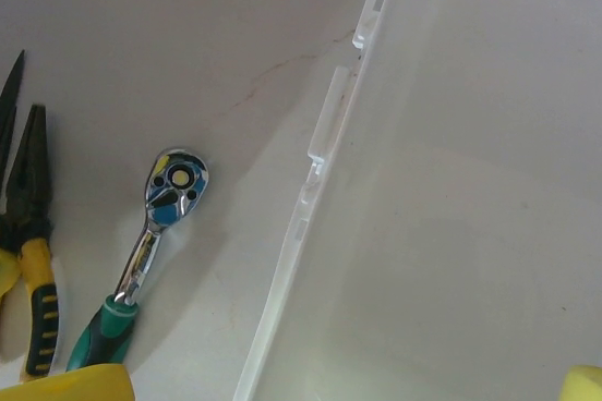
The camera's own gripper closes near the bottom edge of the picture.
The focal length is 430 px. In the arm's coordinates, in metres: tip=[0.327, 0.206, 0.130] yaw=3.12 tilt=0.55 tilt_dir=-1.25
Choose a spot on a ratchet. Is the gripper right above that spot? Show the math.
Ratchet: at (157, 234)
Going straight down, the gripper lands at: (393, 317)
Offset right in the picture ≈ -0.123 m
Offset up in the picture ≈ 0.039 m
Picture right, in the arm's axes = (cos(yaw), sin(yaw)) = (cos(3.12), sin(3.12)) = (-1.000, 0.022)
Picture up, in the arm's axes = (-sin(yaw), cos(yaw)) = (-0.022, -1.000)
Move = offset right × picture right + offset up × picture up = -0.123 × (-1.000, 0.022) + 0.039 × (-0.022, -1.000) = (0.122, -0.042) m
Goal = tip + move = (0.327, 0.206) + (0.122, -0.042) = (0.449, 0.164) m
Distance to move = √(0.122² + (-0.042)²) = 0.129 m
Lined up (within 0.02 m)? 0.129 ≥ 0.02, so no
